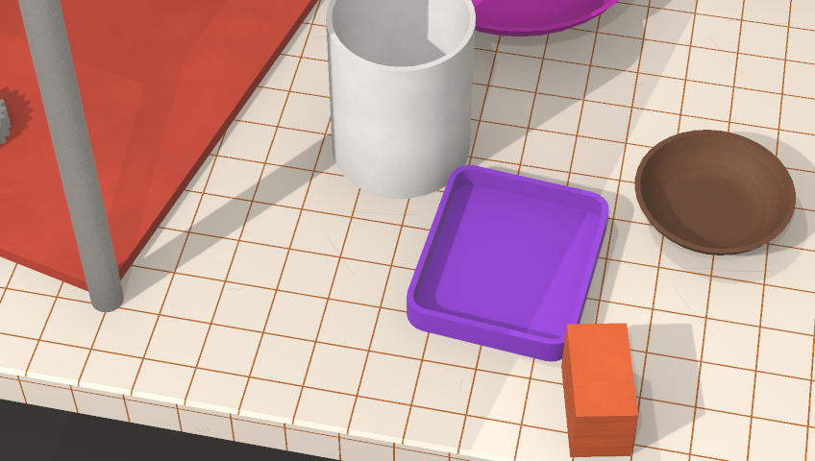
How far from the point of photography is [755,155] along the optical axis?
3.034 ft

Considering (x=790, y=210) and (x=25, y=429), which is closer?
(x=790, y=210)

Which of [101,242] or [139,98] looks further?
[139,98]

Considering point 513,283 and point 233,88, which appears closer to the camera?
point 513,283

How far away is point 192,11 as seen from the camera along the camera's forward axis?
1.003 metres

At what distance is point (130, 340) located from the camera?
86.8 cm

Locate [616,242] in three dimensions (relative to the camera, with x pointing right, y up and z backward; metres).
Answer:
(0.111, -0.006, -0.908)

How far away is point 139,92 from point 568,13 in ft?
0.830

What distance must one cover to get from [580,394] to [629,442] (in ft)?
0.119

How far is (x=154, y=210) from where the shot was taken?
91.0 centimetres

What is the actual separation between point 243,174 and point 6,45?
167mm

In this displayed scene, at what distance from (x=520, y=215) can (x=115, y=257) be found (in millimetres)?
215

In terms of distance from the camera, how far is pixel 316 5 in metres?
1.018

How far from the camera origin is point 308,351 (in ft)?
2.836

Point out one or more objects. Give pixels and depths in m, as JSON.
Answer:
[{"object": "block", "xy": [599, 390], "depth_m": 0.807}]

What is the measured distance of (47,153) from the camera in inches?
36.79

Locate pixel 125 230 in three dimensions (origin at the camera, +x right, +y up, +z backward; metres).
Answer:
(-0.148, 0.000, -0.902)

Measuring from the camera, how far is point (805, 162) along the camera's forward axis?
3.093 feet
